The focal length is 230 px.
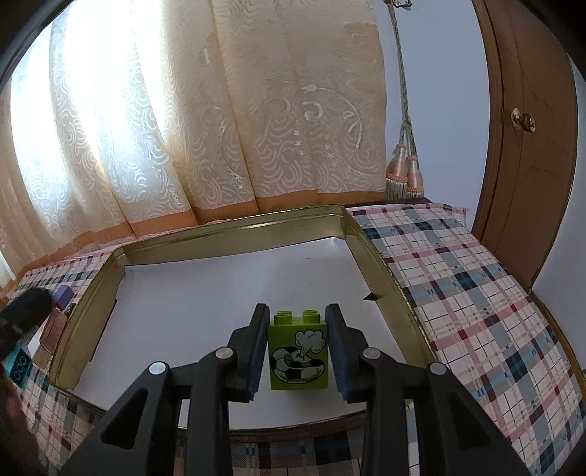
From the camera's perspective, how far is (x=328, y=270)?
21.4cm

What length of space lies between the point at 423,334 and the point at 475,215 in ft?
1.818

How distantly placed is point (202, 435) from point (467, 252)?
30.0cm

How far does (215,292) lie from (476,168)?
0.579 m

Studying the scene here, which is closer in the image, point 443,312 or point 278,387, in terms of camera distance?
point 278,387

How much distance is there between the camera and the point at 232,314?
18.6 centimetres

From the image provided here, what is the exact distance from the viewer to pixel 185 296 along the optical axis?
8.14 inches

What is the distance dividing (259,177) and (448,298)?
282 millimetres

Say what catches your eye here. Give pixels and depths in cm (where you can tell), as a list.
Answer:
- wooden door (531, 165)
- lime green toy brick (299, 352): 10.3 cm
- checked cloth (476, 293): 16.9 cm
- curtain (220, 128): 25.5 cm
- purple block (63, 295)
- teal brick (20, 364)

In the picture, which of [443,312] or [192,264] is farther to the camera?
[192,264]

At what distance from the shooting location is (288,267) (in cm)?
22.6

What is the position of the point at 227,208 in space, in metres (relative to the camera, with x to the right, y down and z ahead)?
(-0.105, -0.067, 0.333)

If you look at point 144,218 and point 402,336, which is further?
point 144,218

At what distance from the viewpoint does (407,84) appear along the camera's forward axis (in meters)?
0.267

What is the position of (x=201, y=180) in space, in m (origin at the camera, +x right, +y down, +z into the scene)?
(-0.138, -0.106, 0.300)

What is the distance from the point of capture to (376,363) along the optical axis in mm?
70

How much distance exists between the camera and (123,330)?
172 mm

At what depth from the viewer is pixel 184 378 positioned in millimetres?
65
